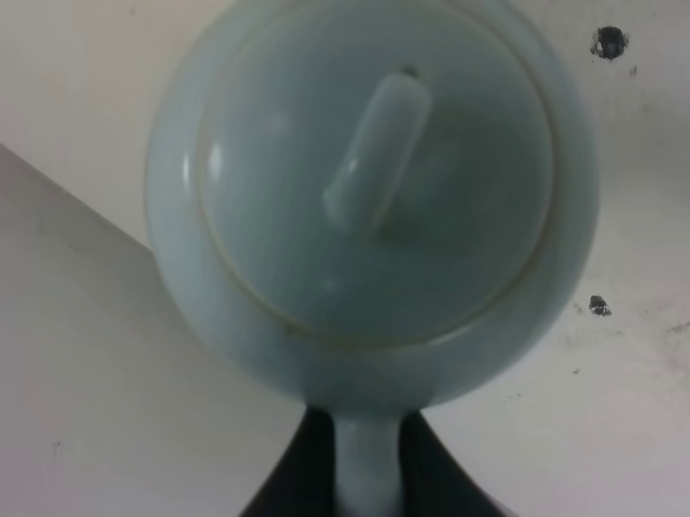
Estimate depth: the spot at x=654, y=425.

30 centimetres.

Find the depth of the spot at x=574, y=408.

32 centimetres.

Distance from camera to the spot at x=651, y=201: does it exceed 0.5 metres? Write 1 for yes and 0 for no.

0

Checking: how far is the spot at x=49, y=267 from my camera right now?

41 centimetres.

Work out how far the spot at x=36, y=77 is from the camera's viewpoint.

34 centimetres.

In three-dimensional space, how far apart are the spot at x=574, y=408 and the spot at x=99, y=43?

28 centimetres.

